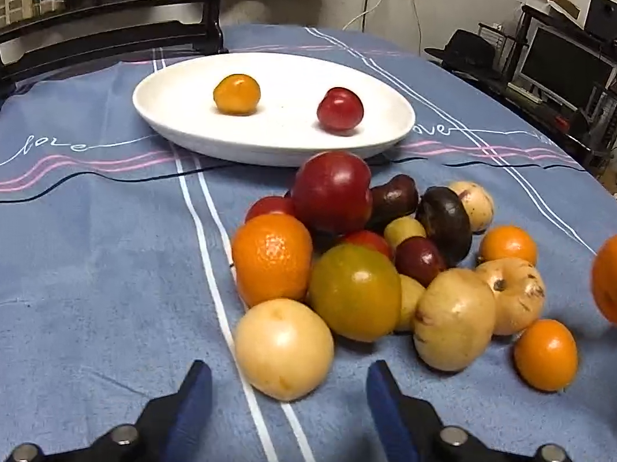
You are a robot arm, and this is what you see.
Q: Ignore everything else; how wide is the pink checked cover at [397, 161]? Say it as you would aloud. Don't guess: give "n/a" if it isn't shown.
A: n/a
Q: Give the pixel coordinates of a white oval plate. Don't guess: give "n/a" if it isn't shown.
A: [172, 101]
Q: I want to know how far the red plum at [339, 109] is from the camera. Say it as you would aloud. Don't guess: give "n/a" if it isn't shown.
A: twenty-seven centimetres
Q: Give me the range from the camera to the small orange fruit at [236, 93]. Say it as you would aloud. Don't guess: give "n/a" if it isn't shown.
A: twenty-eight centimetres
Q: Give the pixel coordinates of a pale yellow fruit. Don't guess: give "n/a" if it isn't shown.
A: [284, 348]
